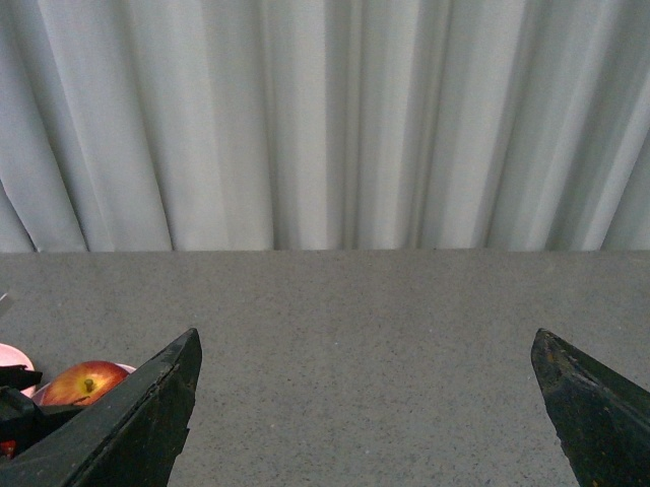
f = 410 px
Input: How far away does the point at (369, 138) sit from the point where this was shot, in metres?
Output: 0.645
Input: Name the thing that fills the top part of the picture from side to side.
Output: A pale grey-white curtain
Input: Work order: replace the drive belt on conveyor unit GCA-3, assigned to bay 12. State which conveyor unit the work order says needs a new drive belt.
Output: GCA-3
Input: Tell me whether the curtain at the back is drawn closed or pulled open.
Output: The curtain is drawn closed across the back.
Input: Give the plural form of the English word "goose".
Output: The plural of "goose" is "geese".
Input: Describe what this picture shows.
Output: A mostly empty grey surface stretches in front of a pale curtain, with a red and yellow apple and some partly hidden items at the lower left and two dark gripper fingers at the bottom.
